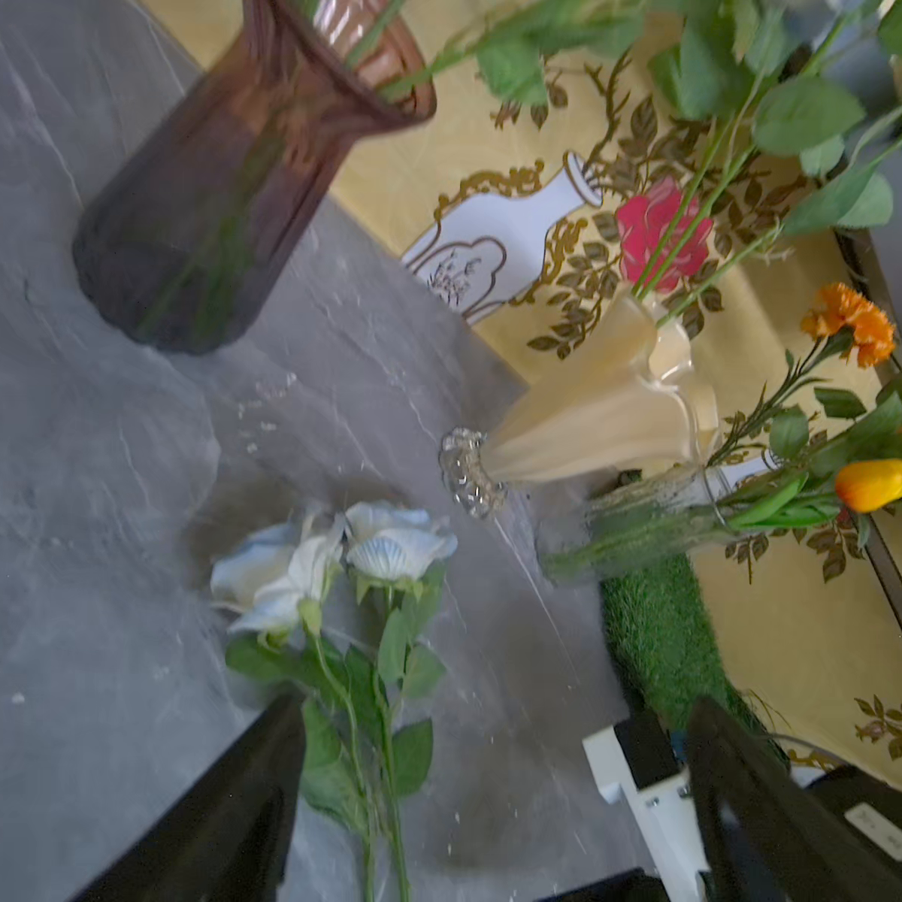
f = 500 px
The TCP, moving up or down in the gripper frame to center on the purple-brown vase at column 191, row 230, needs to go 6.0 cm up.
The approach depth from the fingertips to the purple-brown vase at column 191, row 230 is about 21.4 cm.
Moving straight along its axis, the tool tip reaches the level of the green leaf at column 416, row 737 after 16.0 cm.
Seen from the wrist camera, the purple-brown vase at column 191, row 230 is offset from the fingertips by 15.3 cm to the left.
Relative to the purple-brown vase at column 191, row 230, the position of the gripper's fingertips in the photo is lower.
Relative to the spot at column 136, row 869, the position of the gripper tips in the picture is higher.
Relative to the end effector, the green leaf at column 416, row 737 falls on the left.
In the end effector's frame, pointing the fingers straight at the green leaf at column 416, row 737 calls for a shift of 4.9 cm to the left and 24.2 cm down.
